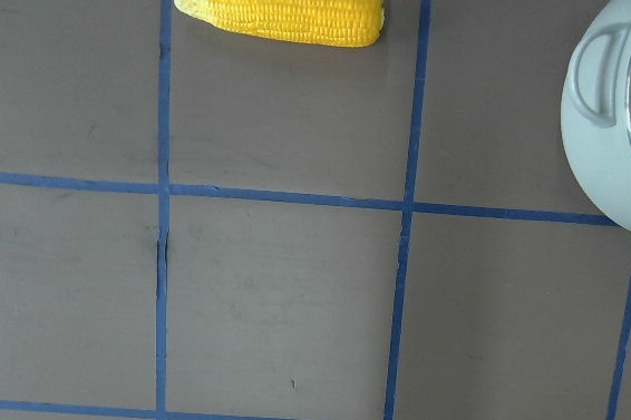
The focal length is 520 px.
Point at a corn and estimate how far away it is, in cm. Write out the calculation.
Location: (291, 17)
Edges: (210, 23), (384, 23)
Size in the image = 384 - 210 = 174 px
True size ~ 15.4 cm
Depth = focal length * true size / size in the image = 520 * 15.4 / 174 = 46.0 cm
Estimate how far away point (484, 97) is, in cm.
49.5
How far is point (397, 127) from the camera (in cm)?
49.9
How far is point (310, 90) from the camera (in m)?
0.492
